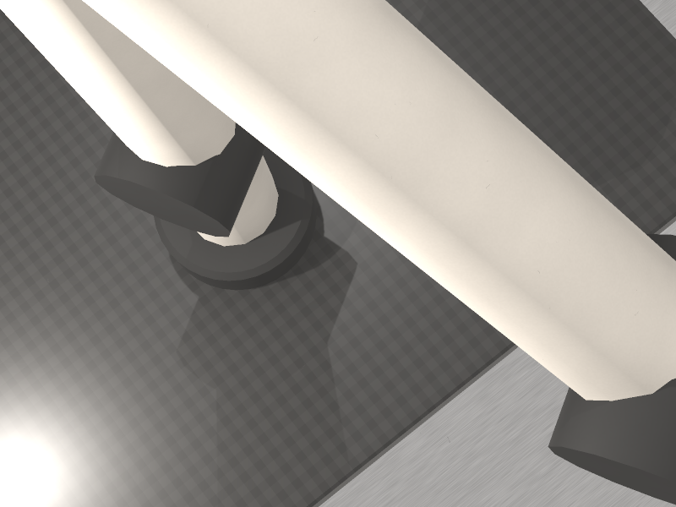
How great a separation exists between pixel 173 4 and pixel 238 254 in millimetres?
417

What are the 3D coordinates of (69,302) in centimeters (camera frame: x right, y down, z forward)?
(-16.2, 2.9, 78.6)

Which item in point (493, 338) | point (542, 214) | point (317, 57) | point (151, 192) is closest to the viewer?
point (317, 57)

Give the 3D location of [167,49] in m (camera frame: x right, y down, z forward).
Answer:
(-0.046, -0.055, 0.350)

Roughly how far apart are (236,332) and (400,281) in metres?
0.10

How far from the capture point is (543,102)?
792 millimetres

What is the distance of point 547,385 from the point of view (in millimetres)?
1524

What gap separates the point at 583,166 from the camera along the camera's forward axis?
78.1 cm

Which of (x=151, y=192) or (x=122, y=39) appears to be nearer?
(x=122, y=39)

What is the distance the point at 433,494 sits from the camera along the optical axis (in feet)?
4.94

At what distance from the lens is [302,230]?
75.1 centimetres

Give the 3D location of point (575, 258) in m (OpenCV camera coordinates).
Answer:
(0.071, 0.001, 0.391)

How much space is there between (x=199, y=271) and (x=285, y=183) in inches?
2.79

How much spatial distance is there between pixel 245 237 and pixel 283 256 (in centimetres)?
2.5

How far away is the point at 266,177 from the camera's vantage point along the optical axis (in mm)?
707

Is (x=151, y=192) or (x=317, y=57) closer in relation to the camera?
(x=317, y=57)

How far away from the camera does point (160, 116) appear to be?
54.4 cm

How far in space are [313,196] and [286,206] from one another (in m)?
0.03

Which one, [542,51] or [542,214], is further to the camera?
[542,51]

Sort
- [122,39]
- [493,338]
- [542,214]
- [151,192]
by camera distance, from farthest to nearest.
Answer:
[493,338]
[151,192]
[122,39]
[542,214]

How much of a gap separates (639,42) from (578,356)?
433 mm

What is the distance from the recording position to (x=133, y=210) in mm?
796

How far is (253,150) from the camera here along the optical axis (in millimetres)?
626
